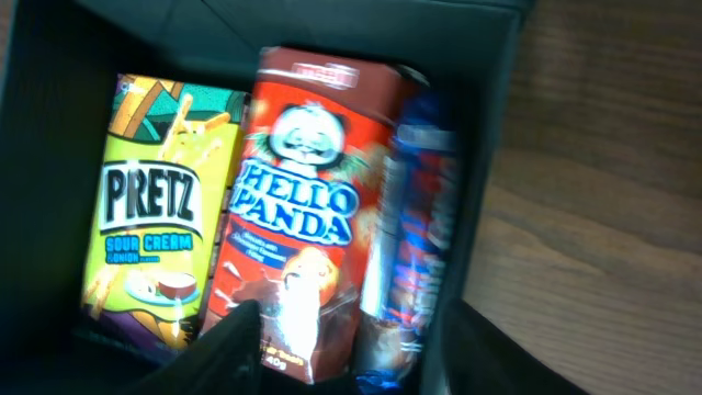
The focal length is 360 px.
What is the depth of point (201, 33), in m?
0.169
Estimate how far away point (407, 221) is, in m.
0.153
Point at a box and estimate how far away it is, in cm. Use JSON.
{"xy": [183, 40], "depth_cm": 18.1}
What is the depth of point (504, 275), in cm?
18.1
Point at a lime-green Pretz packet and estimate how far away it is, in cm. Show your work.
Location: (173, 136)
Edges: (138, 349), (183, 83)
Size in pixels = sqrt((183 - 138)^2 + (349 - 83)^2) = 270 px
Real size: about 14.0 cm
Distance = focal length * real size / size in pixels = 360 * 14.0 / 270 = 18.7 cm
